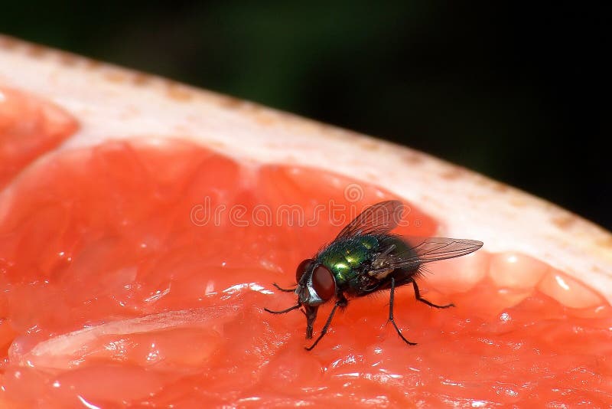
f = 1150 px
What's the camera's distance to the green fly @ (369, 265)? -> Maybe 6.9 cm.
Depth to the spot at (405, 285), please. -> It's about 7.0 cm away.
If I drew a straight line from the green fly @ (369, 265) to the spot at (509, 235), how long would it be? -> Just about 0.9 cm.
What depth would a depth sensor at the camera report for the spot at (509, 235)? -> Depth: 7.1 cm.
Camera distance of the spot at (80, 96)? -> About 8.0 cm.
